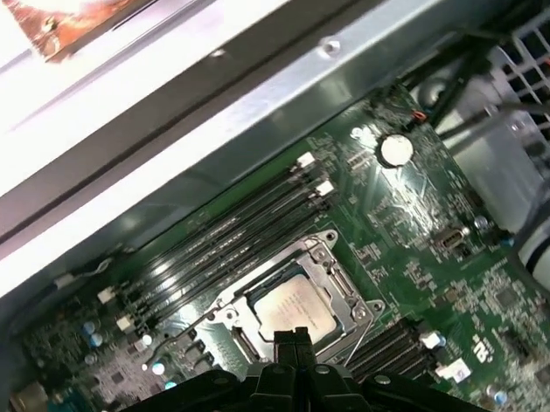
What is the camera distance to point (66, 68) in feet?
0.813

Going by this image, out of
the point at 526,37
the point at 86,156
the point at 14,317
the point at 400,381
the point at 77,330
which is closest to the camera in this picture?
the point at 86,156

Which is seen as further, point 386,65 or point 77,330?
point 77,330

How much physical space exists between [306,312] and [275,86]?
171 mm

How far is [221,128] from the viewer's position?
0.077 meters

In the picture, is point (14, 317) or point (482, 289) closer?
point (14, 317)

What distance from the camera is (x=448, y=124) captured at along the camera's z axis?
0.798ft

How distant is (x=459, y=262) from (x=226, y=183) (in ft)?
0.528

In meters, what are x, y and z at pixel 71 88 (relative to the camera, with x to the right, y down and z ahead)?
(-0.147, -0.085, 0.249)

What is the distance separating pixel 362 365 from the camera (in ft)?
0.727

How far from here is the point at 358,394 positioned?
0.093m

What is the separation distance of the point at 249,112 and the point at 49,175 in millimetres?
46

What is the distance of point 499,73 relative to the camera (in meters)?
0.235

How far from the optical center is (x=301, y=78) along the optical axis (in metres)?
0.077

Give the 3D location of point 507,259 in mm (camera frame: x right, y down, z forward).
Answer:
(154, 36, 228)

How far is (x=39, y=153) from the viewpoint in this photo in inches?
9.82

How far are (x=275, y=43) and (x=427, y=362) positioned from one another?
0.716 feet

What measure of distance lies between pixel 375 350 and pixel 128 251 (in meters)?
0.173

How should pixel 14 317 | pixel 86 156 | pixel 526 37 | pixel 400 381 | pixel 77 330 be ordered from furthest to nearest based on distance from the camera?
pixel 77 330
pixel 526 37
pixel 14 317
pixel 400 381
pixel 86 156

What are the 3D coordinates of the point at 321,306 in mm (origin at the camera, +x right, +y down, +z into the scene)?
(29, 64, 218)

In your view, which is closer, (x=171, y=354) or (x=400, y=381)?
(x=400, y=381)

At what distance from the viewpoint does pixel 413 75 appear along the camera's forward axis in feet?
0.800

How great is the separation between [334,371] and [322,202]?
0.125 m
